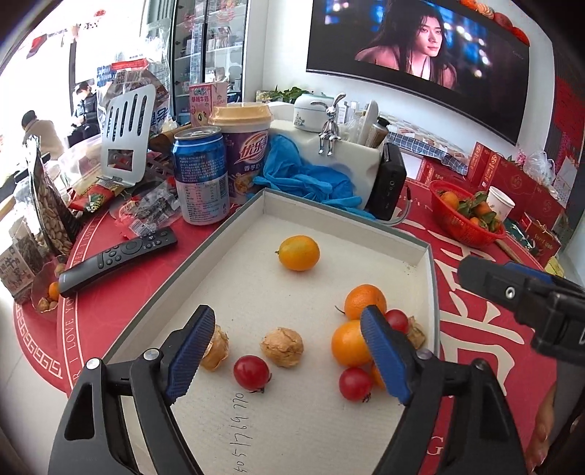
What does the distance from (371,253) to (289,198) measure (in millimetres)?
112

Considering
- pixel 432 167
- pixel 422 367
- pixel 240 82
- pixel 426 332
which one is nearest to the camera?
pixel 422 367

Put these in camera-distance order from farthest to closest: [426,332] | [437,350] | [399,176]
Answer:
[399,176] → [426,332] → [437,350]

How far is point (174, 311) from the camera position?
0.531ft

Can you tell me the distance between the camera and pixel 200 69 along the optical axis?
1.45m

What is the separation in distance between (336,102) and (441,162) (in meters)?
1.44

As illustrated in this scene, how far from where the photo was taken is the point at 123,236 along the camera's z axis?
0.24 m

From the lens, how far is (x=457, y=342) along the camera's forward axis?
0.16 meters

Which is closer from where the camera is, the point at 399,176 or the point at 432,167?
the point at 399,176

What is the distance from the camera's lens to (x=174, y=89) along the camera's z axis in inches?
66.40

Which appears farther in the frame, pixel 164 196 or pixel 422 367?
pixel 164 196

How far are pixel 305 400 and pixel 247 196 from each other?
249mm

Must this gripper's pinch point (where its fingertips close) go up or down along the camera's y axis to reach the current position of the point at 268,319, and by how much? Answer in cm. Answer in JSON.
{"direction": "down", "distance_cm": 2.1}

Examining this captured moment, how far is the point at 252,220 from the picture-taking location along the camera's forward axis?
256 mm

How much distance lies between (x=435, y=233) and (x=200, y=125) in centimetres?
38.7

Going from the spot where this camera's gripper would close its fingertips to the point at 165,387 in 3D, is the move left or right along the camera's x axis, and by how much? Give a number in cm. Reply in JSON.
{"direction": "left", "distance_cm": 4.0}

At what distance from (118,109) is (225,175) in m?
0.22

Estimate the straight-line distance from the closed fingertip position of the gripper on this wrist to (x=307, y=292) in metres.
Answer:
0.07

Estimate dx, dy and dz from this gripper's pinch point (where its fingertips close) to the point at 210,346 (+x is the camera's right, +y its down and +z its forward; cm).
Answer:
(-4.8, 2.6, -0.3)

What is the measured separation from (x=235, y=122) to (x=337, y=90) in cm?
174.0

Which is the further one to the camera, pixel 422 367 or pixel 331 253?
pixel 331 253

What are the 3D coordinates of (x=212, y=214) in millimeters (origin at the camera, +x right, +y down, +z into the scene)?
(-86, -41, 250)

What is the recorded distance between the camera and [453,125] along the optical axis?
1.20 m

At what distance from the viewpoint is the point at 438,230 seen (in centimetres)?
30.4

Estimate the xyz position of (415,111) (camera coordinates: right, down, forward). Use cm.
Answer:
(100.5, -108.3, 130.1)

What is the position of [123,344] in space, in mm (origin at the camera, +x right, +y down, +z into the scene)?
(-110, 63, 111)

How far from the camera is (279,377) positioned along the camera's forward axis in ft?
0.46
